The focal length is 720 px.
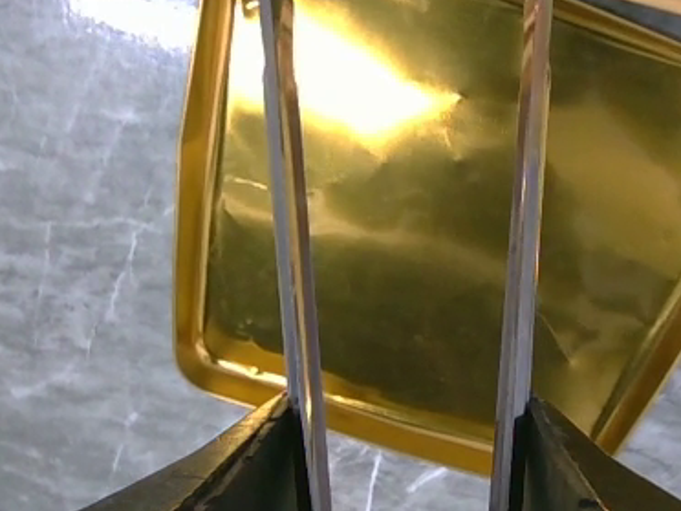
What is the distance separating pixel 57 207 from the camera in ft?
0.930

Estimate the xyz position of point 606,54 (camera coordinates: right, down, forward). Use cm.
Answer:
(7.7, -5.9, 20.6)

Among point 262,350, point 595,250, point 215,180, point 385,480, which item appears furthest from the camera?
point 385,480

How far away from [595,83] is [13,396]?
0.284 meters

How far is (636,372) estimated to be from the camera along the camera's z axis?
253 millimetres

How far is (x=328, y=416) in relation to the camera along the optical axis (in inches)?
11.50

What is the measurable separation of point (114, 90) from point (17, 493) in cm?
23.4

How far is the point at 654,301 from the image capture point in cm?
23.9

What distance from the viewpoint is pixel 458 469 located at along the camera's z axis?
11.15 inches

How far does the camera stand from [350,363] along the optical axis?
0.285m

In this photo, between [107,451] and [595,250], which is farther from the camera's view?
[107,451]

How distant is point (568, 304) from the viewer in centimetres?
24.9

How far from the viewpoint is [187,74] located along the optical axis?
0.232 meters

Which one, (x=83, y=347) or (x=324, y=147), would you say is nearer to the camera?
(x=324, y=147)

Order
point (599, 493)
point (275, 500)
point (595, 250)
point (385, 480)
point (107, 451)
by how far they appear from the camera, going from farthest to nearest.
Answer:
point (107, 451) > point (385, 480) > point (595, 250) > point (275, 500) > point (599, 493)

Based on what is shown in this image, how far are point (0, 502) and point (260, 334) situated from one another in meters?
0.200

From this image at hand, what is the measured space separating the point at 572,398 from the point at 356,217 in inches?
4.27

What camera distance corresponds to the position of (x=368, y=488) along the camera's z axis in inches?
12.59

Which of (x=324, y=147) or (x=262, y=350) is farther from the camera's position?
(x=262, y=350)

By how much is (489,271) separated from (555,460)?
154mm

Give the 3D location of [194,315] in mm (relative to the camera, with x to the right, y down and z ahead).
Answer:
(-55, 24, 286)

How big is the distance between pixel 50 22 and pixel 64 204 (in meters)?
0.065

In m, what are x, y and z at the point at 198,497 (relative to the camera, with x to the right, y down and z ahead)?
(-0.018, 0.031, 0.091)
